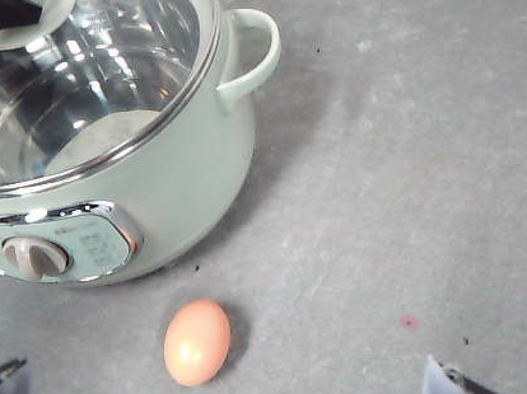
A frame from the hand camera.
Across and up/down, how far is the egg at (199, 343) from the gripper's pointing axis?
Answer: It's 2.6cm to the left and 10.8cm down in the gripper's frame.
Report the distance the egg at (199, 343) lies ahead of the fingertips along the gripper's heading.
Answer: Around 20.8cm to go.
